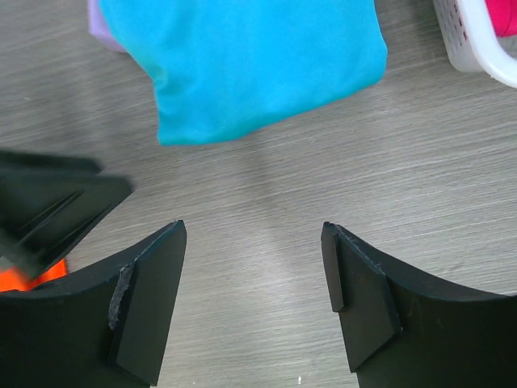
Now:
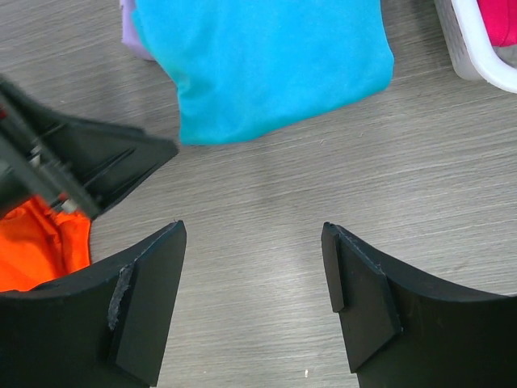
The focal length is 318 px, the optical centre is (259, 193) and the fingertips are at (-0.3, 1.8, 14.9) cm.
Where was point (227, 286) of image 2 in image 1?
[214, 294]
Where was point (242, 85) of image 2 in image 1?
[225, 80]
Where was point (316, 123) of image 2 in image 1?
[305, 120]
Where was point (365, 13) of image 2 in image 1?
[357, 1]
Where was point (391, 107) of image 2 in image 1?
[384, 101]
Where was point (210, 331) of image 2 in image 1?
[198, 340]
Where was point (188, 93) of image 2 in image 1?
[166, 89]
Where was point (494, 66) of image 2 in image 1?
[499, 59]
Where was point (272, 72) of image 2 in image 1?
[257, 65]
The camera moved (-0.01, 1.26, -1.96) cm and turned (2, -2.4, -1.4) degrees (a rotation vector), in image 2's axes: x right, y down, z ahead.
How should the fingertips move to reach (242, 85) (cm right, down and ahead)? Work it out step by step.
Match in image 1: (225, 80)
Lens distortion: small
Corrected for the turn = (225, 80) rotated by (-2, 2.4, 1.4) degrees = (241, 92)
Parallax in y = 92 - 85 = 7 px, too small to triangulate
Depth ~ 28.9 cm
Right of the camera = (x - centre x) * depth / focal length = (242 - 259) * 28.9 / 318 = -1.5 cm
Down from the camera = (y - centre y) * depth / focal length = (85 - 193) * 28.9 / 318 = -9.8 cm
Offset = (right, down, depth) - fingertips = (-1.5, -9.8, 28.9) - (-0.3, 1.8, 14.9) = (-1.2, -11.6, 14.0) cm
Between the fingers? no
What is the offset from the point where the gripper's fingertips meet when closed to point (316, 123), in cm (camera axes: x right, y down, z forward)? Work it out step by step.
Match in image 1: (305, 120)
Lens distortion: small
Corrected for the turn = (305, 120) rotated by (-2, 2.4, 1.4) degrees = (320, 132)
Parallax in y = 132 - 123 = 9 px, too small to triangulate
Depth ~ 32.0 cm
Right of the camera = (x - centre x) * depth / focal length = (316 - 259) * 32.0 / 318 = 5.7 cm
Down from the camera = (y - centre y) * depth / focal length = (123 - 193) * 32.0 / 318 = -7.0 cm
Offset = (right, down, depth) - fingertips = (5.7, -7.0, 32.0) - (-0.3, 1.8, 14.9) = (6.0, -8.8, 17.1) cm
Between the fingers? no
